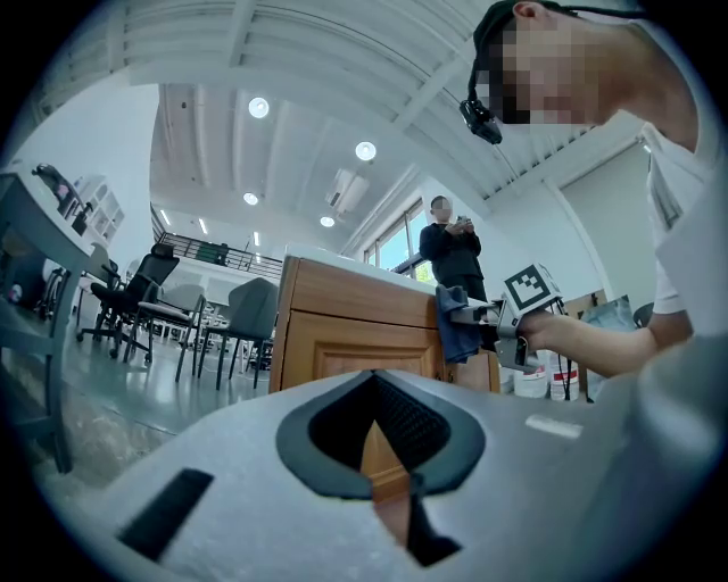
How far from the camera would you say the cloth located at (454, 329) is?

Roughly 312 millimeters.

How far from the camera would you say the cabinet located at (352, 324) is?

Roughly 234 millimeters.

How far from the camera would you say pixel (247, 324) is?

Roughly 1040 millimeters.

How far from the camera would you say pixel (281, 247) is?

Roughly 6508 millimeters.

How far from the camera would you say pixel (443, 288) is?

Roughly 332 millimeters.

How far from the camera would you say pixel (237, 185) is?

Roughly 5256 millimeters.

